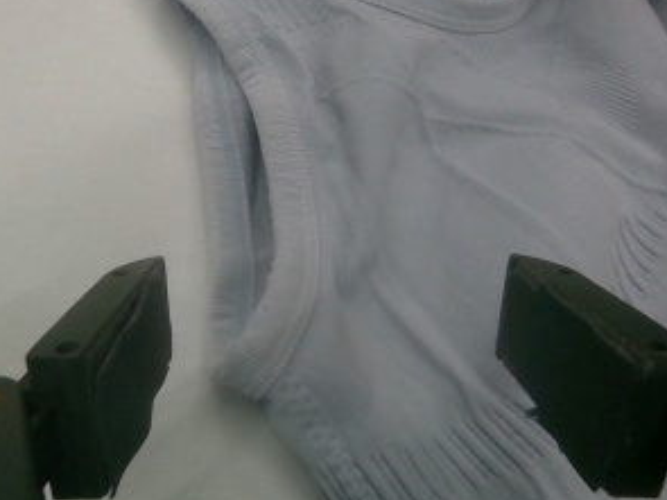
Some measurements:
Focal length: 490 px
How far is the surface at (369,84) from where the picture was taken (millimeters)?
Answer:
190mm.
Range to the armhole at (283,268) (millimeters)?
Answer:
132mm.
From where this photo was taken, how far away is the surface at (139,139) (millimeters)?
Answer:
172mm.
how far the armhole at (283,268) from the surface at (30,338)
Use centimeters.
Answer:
7.3cm.
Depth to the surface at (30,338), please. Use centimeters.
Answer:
12.7cm.
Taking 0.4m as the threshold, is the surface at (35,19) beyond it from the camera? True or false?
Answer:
False.
